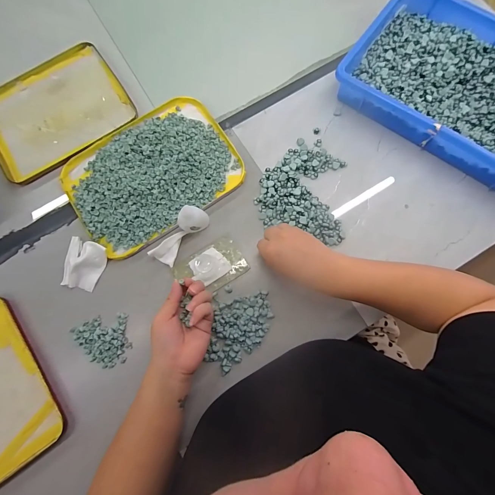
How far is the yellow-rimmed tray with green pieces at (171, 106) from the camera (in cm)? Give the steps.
Edge pixels: (79, 217), (220, 126)
Actual size ≈ 27.9 cm
Size in pixels = √((220 - 79)² + (217 - 126)²) = 168 px
Focal length ≈ 280 px
Depth = focal length × actual size / size in pixels = 280 × 27.9 / 168 = 46.5 cm
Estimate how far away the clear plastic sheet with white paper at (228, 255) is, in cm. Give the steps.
Edge pixels: (175, 278), (235, 244)
Actual size ≈ 10.8 cm
Size in pixels = √((235 - 175)² + (278 - 244)²) = 69 px
Depth = focal length × actual size / size in pixels = 280 × 10.8 / 69 = 43.8 cm
